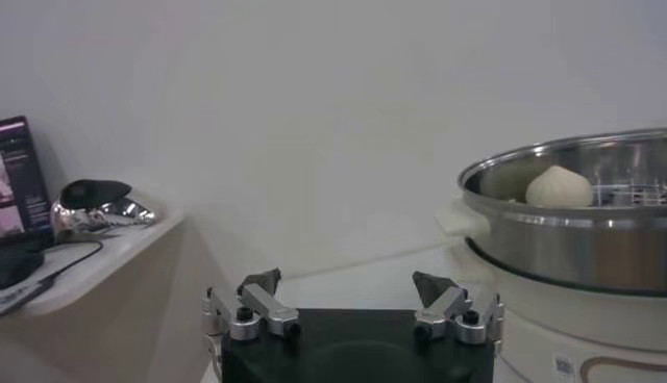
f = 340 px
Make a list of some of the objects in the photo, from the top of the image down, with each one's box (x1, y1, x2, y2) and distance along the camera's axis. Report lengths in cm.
1. black and silver object: [0, 117, 53, 289], 69.6 cm
2. black and silver object: [459, 128, 667, 298], 25.5 cm
3. black and silver object: [51, 180, 156, 242], 62.9 cm

